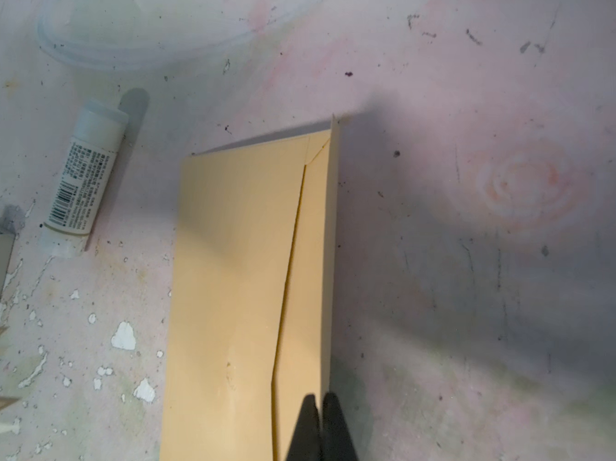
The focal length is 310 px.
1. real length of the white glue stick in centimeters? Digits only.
9.5
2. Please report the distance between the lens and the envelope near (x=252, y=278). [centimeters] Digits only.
16.3
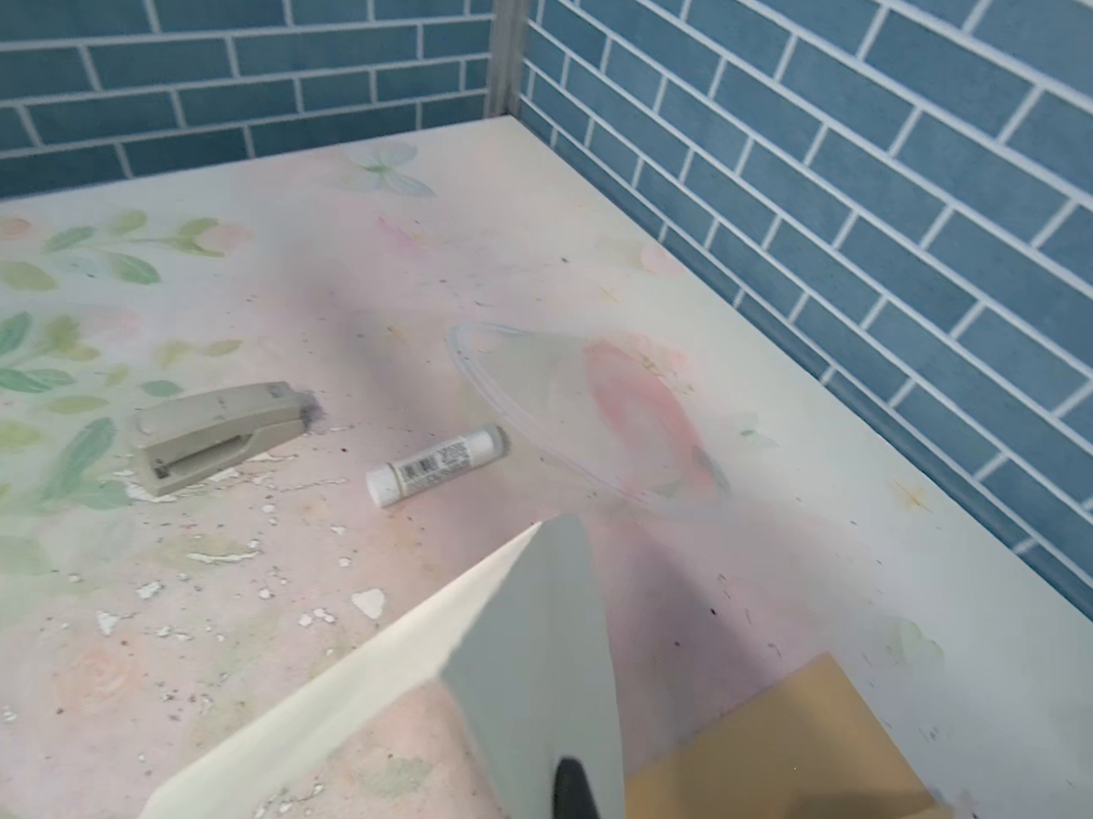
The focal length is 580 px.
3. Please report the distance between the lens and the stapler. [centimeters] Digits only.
36.2
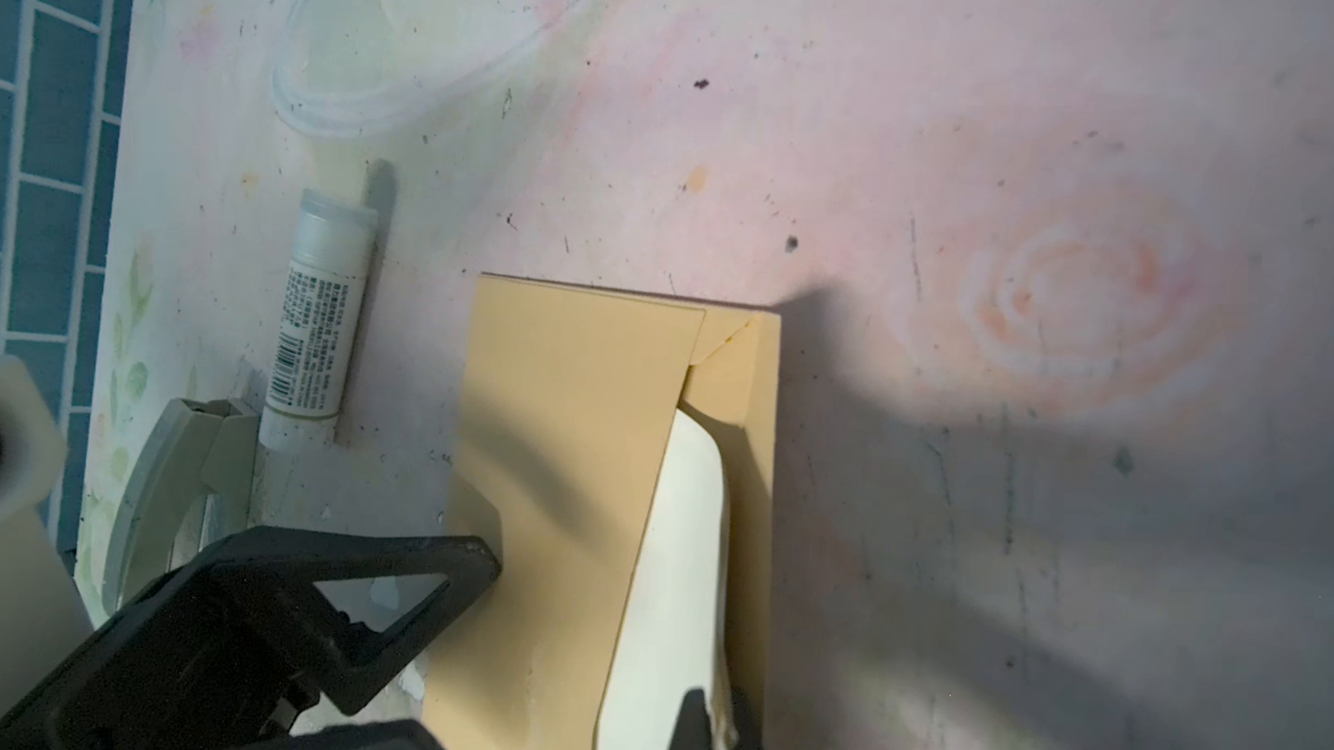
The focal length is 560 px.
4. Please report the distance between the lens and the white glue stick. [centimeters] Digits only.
21.0
